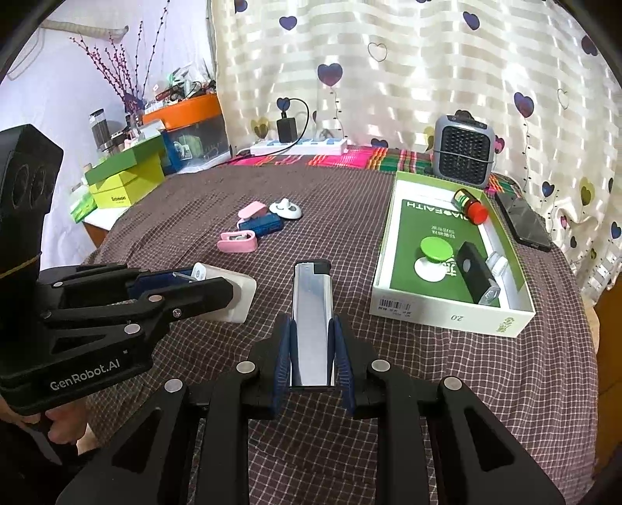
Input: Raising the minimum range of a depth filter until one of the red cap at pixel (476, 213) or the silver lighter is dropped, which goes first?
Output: The silver lighter.
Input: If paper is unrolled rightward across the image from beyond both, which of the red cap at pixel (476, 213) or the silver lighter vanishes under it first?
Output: The silver lighter.
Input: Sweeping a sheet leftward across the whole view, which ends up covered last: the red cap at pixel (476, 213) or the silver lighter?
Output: The silver lighter.
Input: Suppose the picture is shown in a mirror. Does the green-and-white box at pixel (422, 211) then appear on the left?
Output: Yes.
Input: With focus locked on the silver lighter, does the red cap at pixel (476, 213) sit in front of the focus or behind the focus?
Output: Behind the focus.
